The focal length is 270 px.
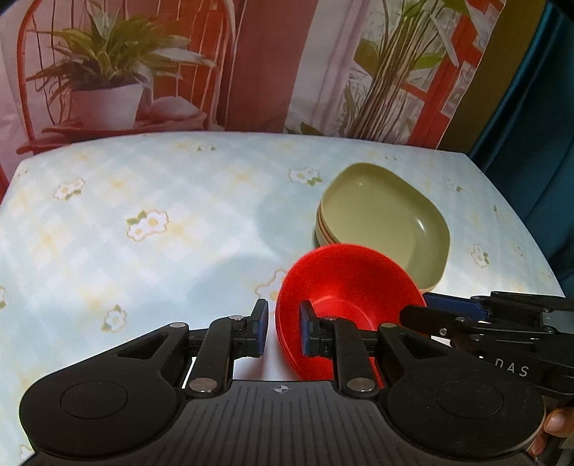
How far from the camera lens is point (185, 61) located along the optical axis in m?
0.335

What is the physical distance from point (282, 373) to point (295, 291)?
0.067m

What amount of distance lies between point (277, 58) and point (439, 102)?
0.371 m

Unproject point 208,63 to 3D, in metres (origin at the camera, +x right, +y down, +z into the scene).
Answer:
(-0.117, -0.286, 0.350)

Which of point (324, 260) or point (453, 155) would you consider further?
point (453, 155)

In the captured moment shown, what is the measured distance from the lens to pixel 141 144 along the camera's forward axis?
0.333 m

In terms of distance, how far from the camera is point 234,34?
0.316 m

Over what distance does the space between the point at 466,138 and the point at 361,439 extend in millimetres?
852

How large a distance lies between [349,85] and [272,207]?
1.026 ft

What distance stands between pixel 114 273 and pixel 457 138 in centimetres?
79.6

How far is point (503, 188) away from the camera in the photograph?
20.25 inches

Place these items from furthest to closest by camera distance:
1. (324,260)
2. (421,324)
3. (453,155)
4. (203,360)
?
(453,155) → (324,260) → (421,324) → (203,360)

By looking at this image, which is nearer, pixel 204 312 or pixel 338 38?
pixel 204 312

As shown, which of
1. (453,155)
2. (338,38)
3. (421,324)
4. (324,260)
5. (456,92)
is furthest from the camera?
(453,155)

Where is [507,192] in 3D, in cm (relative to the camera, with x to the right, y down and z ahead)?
(58.2, -12.8, 49.9)

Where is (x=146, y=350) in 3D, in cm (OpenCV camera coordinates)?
(-4.5, 3.7, 7.7)

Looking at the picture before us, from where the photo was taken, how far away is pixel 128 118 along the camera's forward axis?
1.242 feet

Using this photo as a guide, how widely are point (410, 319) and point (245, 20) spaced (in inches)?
17.19

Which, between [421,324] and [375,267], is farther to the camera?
[375,267]

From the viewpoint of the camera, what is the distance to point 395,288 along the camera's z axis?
19.5 cm

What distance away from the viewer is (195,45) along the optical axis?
0.317 m

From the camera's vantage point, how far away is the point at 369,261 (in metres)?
0.201

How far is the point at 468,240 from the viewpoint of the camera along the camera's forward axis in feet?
1.106
